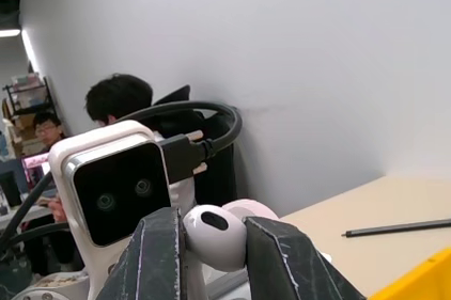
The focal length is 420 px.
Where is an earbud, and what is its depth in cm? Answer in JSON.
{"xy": [215, 233], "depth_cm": 9.6}
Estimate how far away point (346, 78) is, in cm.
90.6
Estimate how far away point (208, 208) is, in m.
0.100
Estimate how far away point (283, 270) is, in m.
0.070
